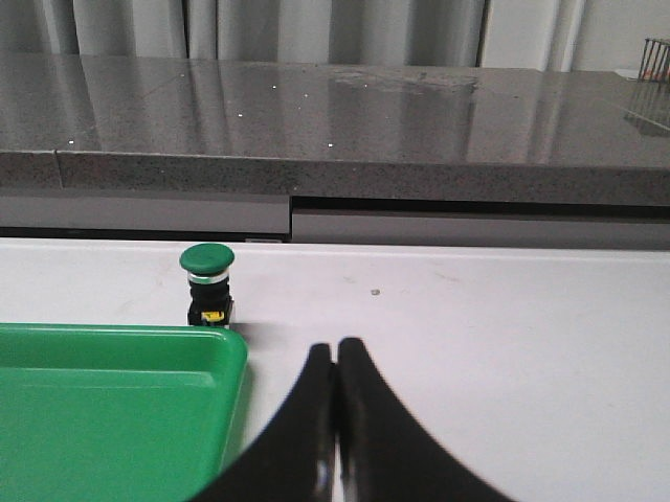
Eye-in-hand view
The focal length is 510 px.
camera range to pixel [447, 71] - 1.02 m
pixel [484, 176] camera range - 0.51 m
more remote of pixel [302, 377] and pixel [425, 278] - Pixel [425, 278]
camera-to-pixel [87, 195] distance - 0.54 m
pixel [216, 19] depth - 1.03 m
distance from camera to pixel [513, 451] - 0.32 m
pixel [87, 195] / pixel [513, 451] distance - 0.46 m
